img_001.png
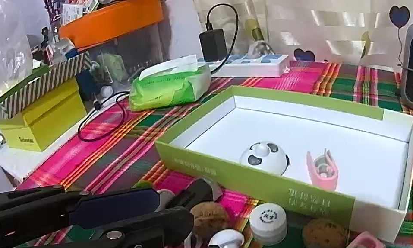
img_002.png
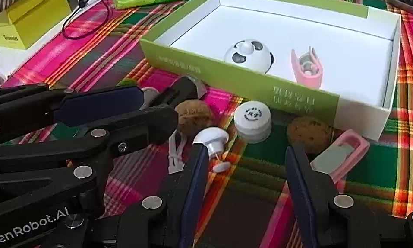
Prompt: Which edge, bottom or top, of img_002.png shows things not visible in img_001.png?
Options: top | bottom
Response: bottom

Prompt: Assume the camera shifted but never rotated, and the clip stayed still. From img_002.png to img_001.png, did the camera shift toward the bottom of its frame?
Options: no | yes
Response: no

